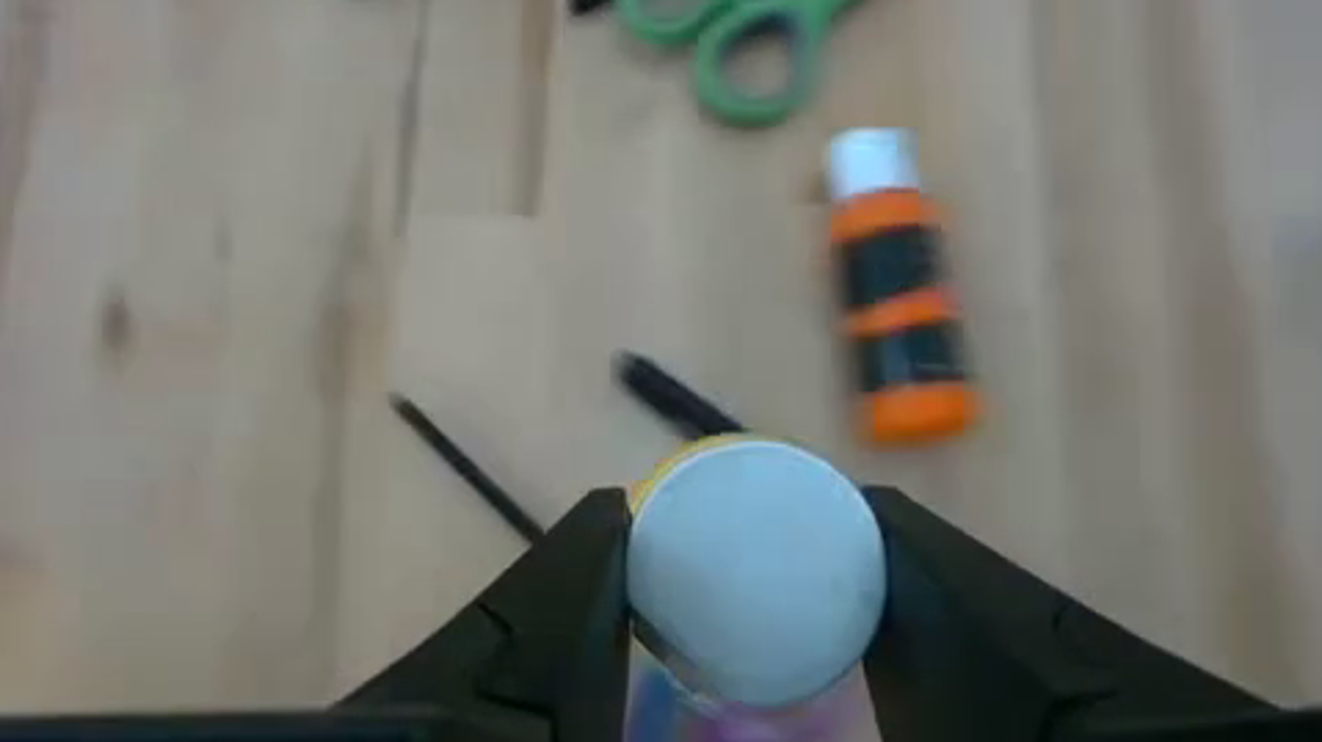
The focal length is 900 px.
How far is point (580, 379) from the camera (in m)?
0.282
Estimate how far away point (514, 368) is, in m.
0.281
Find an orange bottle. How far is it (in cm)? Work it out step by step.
Location: (903, 326)
Endpoints: (876, 130), (923, 441)
Size in pixels = √((923 − 876)² + (441 − 130)²) = 315 px
Real size ≈ 10.0 cm
Depth = focal length × real size / size in pixels = 900 × 10.0 / 315 = 28.6 cm
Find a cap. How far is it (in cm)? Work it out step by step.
Location: (870, 153)
Endpoints: (829, 168), (914, 154)
Size in pixels = √((914 − 829)² + (168 − 154)²) = 86 px
Real size ≈ 2.7 cm
Depth = focal length × real size / size in pixels = 900 × 2.7 / 86 = 28.3 cm
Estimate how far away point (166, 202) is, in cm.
28.1
